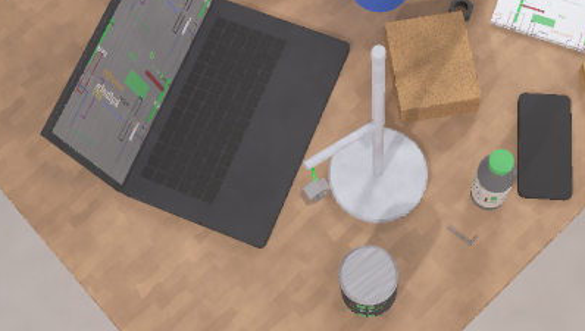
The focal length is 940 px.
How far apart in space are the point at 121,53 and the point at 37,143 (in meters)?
0.23

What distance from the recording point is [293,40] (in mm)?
1362

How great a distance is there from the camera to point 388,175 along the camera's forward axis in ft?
4.22

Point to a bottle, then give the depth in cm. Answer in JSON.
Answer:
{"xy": [493, 180], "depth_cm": 116.5}

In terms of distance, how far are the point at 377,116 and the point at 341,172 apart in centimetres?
24.8

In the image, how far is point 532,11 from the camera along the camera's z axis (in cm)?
134.7

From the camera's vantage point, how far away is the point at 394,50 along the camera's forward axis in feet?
4.26

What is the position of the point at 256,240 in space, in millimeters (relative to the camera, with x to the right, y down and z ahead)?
(-49, 101, 1279)

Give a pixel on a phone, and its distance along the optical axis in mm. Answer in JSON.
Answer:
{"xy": [544, 146], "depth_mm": 1287}

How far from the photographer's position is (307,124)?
4.337ft

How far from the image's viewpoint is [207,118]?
133.7cm

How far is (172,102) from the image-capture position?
134.9cm

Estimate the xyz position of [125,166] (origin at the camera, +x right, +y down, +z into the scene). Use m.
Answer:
(-0.230, 0.002, 1.306)

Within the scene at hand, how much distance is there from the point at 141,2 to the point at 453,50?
429 mm

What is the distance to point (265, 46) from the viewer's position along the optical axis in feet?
4.47
